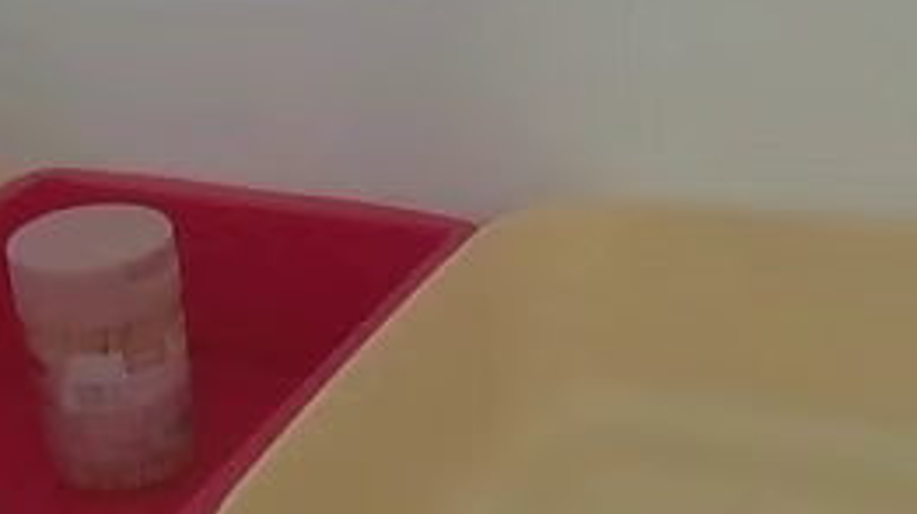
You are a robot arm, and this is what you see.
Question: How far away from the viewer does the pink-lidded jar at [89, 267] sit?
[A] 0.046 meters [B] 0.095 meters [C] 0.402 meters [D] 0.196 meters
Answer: C

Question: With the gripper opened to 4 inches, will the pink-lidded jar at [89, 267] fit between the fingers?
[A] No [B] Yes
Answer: B

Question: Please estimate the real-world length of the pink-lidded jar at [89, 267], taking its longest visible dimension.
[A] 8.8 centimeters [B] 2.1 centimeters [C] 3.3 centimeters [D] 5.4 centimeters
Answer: A

